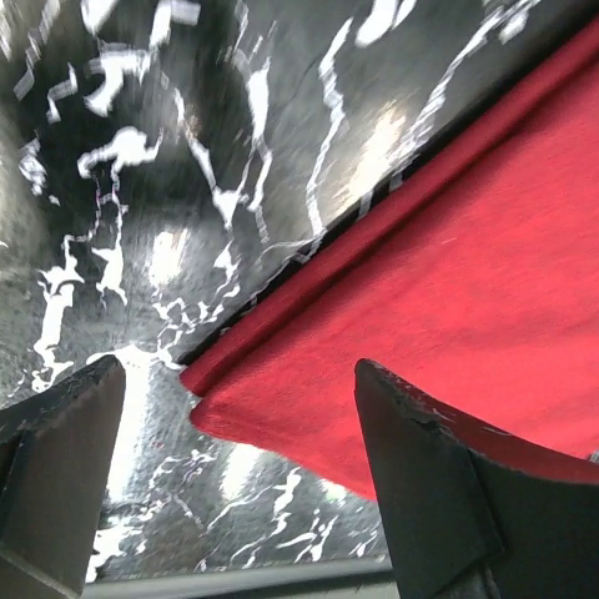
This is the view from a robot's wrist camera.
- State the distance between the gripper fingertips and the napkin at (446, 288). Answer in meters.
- 0.098 meters
